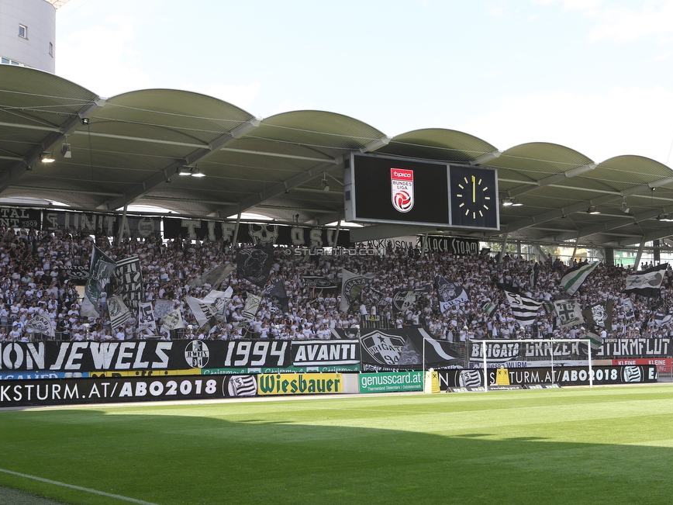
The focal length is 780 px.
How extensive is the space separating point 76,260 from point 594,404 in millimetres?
22117

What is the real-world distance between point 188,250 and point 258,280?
3.75 metres

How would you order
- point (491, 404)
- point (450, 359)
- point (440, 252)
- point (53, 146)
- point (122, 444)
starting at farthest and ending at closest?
point (440, 252)
point (450, 359)
point (53, 146)
point (491, 404)
point (122, 444)

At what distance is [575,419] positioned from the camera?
1519 centimetres

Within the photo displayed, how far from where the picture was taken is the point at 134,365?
2799 cm

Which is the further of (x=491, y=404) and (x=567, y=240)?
(x=567, y=240)

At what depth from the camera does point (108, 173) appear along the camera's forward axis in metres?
33.9

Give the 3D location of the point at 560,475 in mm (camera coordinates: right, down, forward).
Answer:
(2290, 2279, 8001)

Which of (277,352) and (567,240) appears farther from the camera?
(567,240)

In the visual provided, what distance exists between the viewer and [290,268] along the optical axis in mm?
38246

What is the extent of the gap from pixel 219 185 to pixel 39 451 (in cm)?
2574

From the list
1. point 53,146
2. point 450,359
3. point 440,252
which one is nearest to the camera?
point 53,146

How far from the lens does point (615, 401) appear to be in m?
21.1

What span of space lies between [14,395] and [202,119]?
11.0m

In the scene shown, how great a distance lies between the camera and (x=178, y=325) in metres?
31.7

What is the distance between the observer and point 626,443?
10.8 meters

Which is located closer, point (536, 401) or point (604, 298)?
point (536, 401)

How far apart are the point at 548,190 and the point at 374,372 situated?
45.6ft

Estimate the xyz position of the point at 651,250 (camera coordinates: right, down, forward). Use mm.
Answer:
(23169, -172, 57453)

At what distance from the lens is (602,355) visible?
38.8 metres

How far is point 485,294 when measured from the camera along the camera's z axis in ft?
138

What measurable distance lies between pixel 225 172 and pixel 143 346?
31.7ft

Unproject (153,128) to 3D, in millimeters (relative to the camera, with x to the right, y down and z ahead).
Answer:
(-6636, -4508, 28362)
